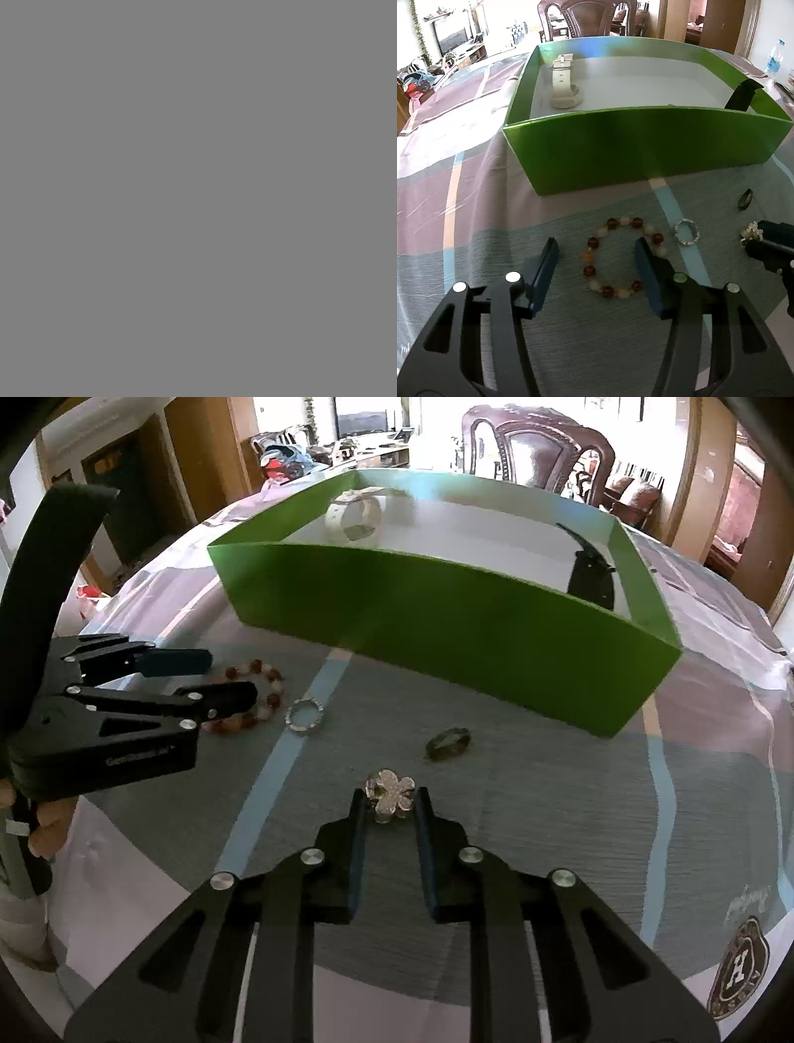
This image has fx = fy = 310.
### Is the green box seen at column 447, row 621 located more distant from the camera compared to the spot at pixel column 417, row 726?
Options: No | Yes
No

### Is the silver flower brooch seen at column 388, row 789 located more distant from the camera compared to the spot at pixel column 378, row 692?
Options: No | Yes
No

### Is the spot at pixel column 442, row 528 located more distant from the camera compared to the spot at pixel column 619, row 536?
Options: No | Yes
Yes

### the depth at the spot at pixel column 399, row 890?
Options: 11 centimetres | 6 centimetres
11 centimetres

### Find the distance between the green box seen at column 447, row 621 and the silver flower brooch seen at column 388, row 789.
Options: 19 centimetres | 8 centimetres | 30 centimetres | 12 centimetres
8 centimetres

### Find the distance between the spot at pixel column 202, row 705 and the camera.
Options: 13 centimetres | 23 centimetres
13 centimetres

